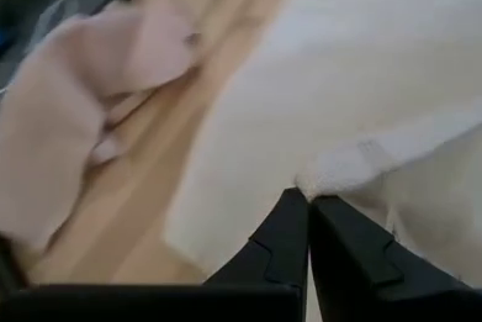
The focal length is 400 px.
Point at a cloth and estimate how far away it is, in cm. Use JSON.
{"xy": [115, 52], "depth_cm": 39.8}
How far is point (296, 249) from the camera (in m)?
0.070
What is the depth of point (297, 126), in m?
0.306
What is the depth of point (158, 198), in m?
0.340
